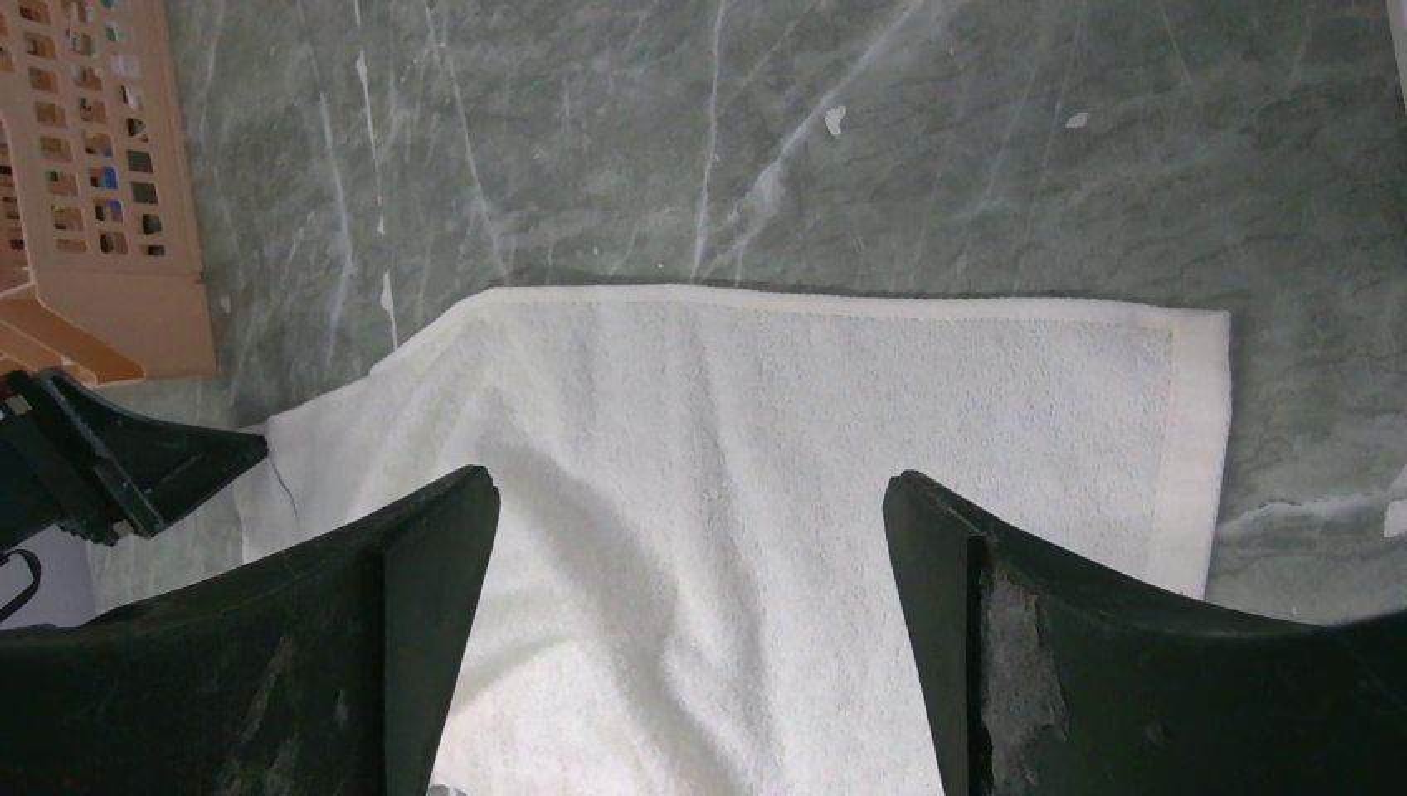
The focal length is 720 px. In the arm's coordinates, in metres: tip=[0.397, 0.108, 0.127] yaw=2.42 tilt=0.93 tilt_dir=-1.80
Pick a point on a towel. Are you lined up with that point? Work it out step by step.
Towel: pixel (691, 422)
Where the gripper would land if lowered vertically: (883, 423)
Error right in the picture ≈ -0.079 m
Error up in the picture ≈ -0.006 m
Picture right, in the arm's axes = (cos(yaw), sin(yaw)) = (cos(2.42), sin(2.42)) = (-0.751, 0.661)
Picture up, in the arm's axes = (-sin(yaw), cos(yaw)) = (-0.661, -0.751)
Move = error right * picture right + error up * picture up = -0.079 * (-0.751, 0.661) + (-0.006) * (-0.661, -0.751) = (0.063, -0.048) m
Goal = tip + move = (0.397, 0.108) + (0.063, -0.048) = (0.460, 0.060) m
Distance to move = sqrt(0.063^2 + (-0.048)^2) = 0.079 m
Lined up (within 0.02 m)? 0.079 >= 0.02, so no
